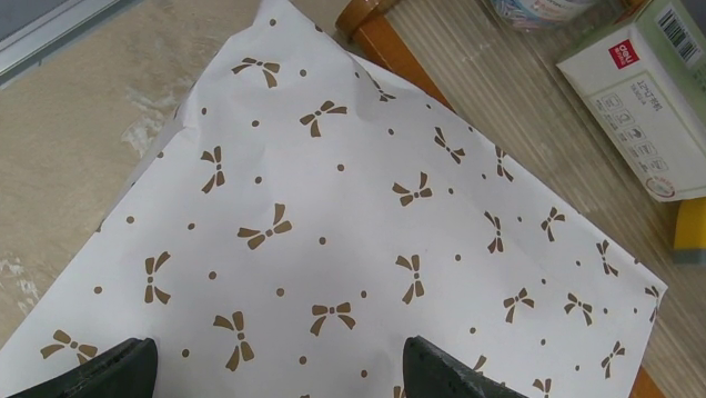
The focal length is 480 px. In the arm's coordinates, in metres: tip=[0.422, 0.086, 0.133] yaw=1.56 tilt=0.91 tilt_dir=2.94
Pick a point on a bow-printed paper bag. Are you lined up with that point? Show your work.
Bow-printed paper bag: pixel (329, 228)
Where the gripper would land if it went straight down: (275, 345)
Error right in the image ≈ 0.020 m
Error up in the image ≈ 0.038 m
Image right, in the arm's axes = (cos(yaw), sin(yaw)) = (cos(1.56), sin(1.56)) = (0.011, 1.000)
Image up, in the arm's axes = (-sin(yaw), cos(yaw)) = (-1.000, 0.011)
Move = error right * image right + error up * image up = 0.020 * (0.011, 1.000) + 0.038 * (-1.000, 0.011) = (-0.038, 0.020) m
Target = tip + move = (0.422, 0.086) + (-0.038, 0.020) = (0.384, 0.106) m
Length of the move = sqrt((-0.038)^2 + 0.020^2) = 0.043 m
Lined up (within 0.02 m)? 0.043 >= 0.02, so no
